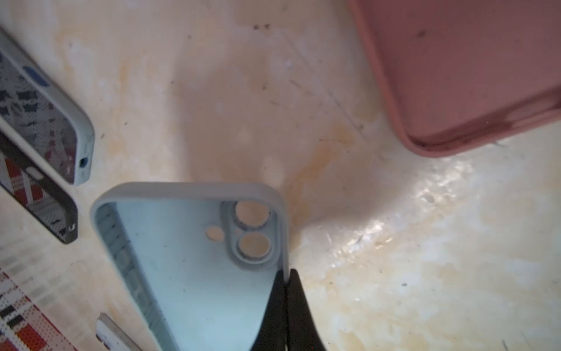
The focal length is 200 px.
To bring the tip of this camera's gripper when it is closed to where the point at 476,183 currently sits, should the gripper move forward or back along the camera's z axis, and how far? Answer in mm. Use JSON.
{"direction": "back", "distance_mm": 18}

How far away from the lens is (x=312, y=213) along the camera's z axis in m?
0.107

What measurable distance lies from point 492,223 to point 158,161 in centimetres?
18.5

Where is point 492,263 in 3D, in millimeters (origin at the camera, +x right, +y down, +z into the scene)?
(88, 36, 83)

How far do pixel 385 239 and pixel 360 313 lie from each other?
2.05 inches

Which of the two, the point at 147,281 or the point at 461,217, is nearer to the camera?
the point at 461,217

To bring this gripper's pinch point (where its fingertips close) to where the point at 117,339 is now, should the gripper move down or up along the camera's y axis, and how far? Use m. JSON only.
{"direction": "down", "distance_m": 0.179}

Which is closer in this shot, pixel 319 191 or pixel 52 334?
pixel 319 191

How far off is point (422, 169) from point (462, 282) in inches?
2.15

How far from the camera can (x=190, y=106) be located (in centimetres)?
11.3

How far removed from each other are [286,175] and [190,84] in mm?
72

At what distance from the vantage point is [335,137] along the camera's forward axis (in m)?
0.090

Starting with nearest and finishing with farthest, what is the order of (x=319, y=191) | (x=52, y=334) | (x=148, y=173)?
(x=319, y=191) < (x=148, y=173) < (x=52, y=334)

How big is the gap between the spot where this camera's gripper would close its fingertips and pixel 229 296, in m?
0.031

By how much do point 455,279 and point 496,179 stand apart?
47mm

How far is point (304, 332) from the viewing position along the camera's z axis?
0.061m

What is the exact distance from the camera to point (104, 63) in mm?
128

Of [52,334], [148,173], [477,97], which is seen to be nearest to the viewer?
[477,97]

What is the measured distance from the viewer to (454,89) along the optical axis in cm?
6.8

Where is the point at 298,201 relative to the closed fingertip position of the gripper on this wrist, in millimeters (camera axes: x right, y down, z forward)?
(9, -35, 14)

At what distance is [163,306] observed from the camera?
0.360 ft

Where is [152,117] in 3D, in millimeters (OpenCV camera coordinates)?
(-86, -33, 128)

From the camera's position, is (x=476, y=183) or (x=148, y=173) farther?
(x=148, y=173)

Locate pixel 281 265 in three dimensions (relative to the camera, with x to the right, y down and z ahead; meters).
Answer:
(-0.001, 0.040, 0.089)

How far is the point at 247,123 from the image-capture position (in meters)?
0.104

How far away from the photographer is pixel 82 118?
150 mm
